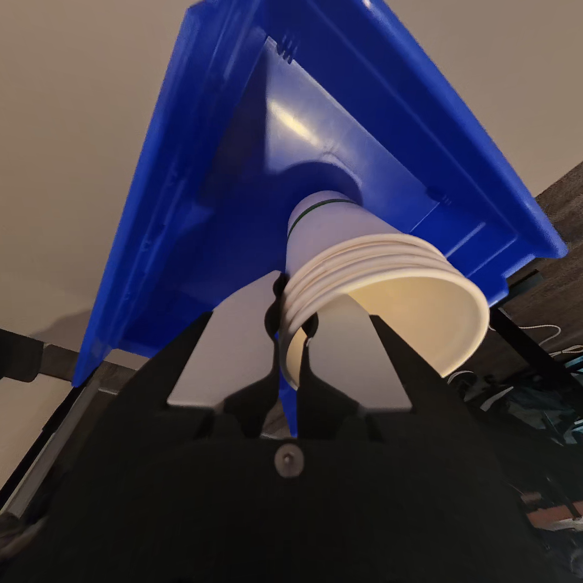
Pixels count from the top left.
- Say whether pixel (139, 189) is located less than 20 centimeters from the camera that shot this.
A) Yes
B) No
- A
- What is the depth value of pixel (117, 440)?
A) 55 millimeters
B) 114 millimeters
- A
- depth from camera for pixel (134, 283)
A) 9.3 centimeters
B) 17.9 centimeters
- B
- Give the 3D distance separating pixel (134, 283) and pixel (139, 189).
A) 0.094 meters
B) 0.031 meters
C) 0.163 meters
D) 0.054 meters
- A
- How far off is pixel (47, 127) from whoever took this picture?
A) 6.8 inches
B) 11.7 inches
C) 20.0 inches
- A
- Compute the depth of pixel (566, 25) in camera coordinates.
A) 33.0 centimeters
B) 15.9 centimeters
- B
